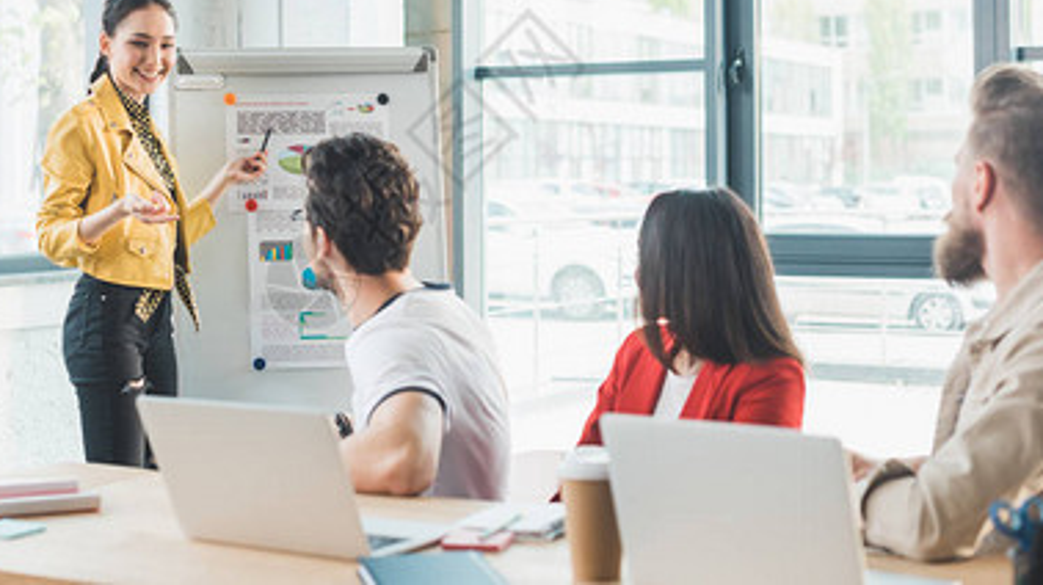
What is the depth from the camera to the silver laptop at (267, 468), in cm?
172.6
